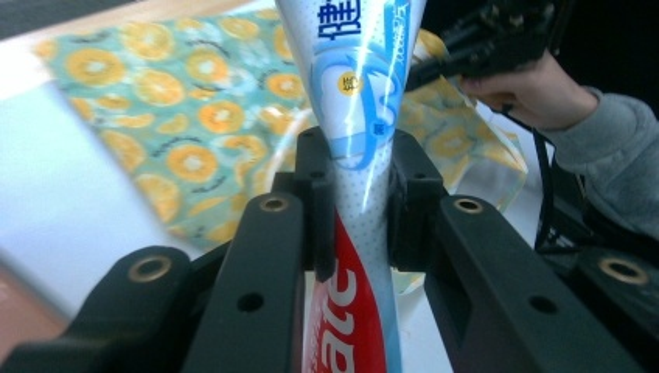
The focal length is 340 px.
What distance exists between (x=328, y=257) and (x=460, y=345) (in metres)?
0.037

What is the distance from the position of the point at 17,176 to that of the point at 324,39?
0.296 metres

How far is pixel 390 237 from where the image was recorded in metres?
0.093

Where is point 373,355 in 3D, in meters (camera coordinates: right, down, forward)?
(0.012, 0.047, 0.093)

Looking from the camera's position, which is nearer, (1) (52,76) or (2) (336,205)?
(2) (336,205)

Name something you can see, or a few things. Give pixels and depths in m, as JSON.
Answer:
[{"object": "toothpaste tube", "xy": [358, 117], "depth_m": 0.095}]

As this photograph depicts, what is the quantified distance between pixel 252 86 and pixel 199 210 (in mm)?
176

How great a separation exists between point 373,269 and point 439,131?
0.362m

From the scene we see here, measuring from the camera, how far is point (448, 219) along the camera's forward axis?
0.074 meters

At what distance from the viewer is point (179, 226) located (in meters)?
0.274

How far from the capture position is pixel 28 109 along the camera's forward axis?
296mm

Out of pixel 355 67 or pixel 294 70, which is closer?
pixel 355 67

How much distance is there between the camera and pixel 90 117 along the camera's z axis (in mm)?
296

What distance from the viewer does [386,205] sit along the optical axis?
0.314 feet

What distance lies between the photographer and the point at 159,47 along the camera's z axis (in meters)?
0.361

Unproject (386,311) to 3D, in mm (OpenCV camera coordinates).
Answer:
(16, 35, 95)

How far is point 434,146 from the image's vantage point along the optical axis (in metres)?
0.415

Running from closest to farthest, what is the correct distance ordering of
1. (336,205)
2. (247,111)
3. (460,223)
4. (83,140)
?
(460,223) < (336,205) < (83,140) < (247,111)
